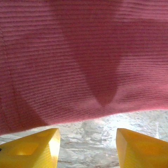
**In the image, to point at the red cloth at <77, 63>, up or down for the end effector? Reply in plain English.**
Pointing the TCP at the red cloth at <77, 63> means moving it in the image up.

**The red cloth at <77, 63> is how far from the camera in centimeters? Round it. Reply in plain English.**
The camera is separated from the red cloth at <77, 63> by 7 cm.

